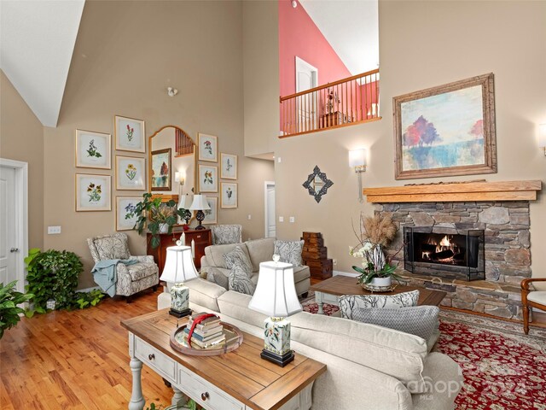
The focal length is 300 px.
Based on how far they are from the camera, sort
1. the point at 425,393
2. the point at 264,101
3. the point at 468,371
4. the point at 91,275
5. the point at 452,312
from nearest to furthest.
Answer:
the point at 425,393, the point at 468,371, the point at 452,312, the point at 91,275, the point at 264,101

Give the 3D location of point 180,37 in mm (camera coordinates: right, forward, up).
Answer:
(-1889, 6191, 3421)

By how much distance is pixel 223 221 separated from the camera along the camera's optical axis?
7035 mm

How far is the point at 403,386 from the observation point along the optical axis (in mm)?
1269

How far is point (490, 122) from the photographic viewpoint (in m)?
4.28

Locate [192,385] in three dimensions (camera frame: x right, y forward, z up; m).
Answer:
(-0.41, 1.53, -0.91)

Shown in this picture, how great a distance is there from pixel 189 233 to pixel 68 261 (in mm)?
2055

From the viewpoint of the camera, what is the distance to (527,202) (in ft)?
13.1

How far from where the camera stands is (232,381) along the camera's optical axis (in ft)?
4.40

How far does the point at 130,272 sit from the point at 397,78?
526 centimetres

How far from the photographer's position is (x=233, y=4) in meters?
7.29

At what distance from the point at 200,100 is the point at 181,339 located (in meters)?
5.86

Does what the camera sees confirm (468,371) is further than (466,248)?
No

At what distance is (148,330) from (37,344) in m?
2.17

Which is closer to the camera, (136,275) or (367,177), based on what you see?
(136,275)

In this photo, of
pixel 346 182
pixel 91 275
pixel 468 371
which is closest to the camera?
pixel 468 371

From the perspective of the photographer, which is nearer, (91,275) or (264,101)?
(91,275)

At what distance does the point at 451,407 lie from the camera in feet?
4.84

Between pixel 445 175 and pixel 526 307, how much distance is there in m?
2.07

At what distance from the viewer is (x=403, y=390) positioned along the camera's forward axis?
1.25 meters

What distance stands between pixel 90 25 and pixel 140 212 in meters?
3.05

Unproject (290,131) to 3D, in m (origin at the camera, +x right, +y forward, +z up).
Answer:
(0.40, 6.88, 1.67)

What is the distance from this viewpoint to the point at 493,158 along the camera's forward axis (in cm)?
425
